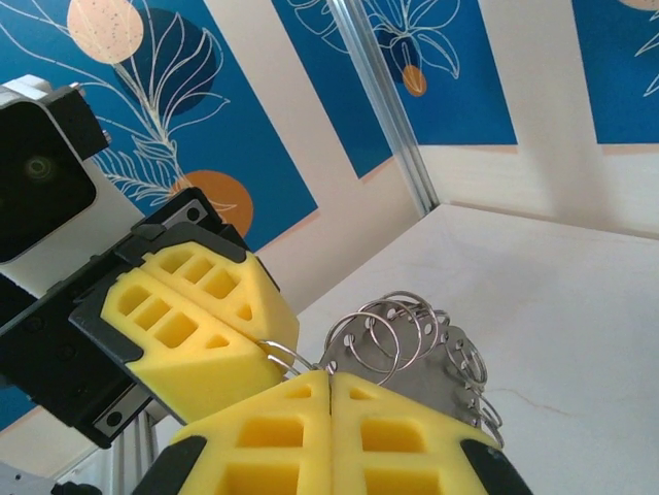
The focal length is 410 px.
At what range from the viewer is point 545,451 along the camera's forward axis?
0.376m

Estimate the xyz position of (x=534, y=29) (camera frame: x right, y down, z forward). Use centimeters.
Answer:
(26.3, -27.6, 50.8)

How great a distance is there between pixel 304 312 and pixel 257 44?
0.488 m

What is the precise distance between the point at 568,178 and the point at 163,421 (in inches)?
30.16

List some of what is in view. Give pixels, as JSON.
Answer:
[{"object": "ringed strip", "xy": [422, 344]}]

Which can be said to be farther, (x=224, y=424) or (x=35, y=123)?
(x=35, y=123)

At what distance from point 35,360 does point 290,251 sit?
2.214 ft

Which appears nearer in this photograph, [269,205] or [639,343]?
[639,343]

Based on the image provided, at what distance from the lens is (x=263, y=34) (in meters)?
0.703

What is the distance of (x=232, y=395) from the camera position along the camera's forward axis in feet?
0.374

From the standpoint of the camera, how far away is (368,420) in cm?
7.0

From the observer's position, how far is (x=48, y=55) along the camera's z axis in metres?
0.577

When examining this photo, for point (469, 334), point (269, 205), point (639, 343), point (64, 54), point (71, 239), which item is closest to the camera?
point (71, 239)

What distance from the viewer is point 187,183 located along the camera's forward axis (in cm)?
69.6

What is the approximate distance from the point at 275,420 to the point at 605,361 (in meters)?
0.469

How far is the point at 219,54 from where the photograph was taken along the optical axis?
67.9 cm

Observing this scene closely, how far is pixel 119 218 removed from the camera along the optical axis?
159 millimetres

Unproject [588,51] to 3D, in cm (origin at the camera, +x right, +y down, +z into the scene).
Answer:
(30.8, -23.1, 47.2)
